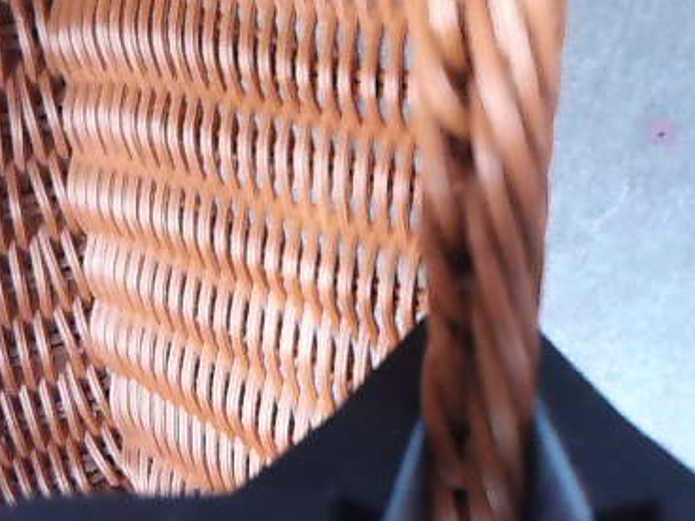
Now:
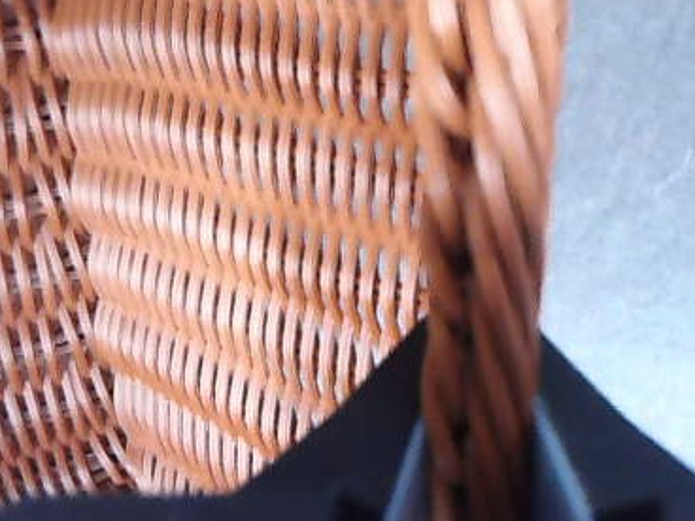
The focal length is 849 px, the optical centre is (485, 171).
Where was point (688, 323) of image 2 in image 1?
[626, 357]
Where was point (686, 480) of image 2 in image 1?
on the gripper
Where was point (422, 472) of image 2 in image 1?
on the gripper
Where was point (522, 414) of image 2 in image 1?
on the gripper
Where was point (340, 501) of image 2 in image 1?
on the gripper
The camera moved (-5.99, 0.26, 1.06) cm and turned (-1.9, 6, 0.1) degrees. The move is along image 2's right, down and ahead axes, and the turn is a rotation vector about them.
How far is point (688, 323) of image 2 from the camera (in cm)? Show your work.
Match in image 1: (626, 357)
Lens distortion: small
With the camera's turn undone = (626, 357) rotated by (1.9, -6, -0.1) degrees = (536, 326)
Shift in x = 536 - 688 = -152 px
Pixels from centre = 536 - 485 = 51 px
Depth = (focal length * move right - pixels from centre * move ahead) / shift = (849 * (-5.99) - 51 * 1.06) / (-152) = (-5085.51 - 54.06) / (-152) = -5139.57 / (-152) = 33.8 cm
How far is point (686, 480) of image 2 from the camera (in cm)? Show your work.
Match in image 1: it moves with the camera, so can't triangulate
Depth by eye: about 8.4 cm
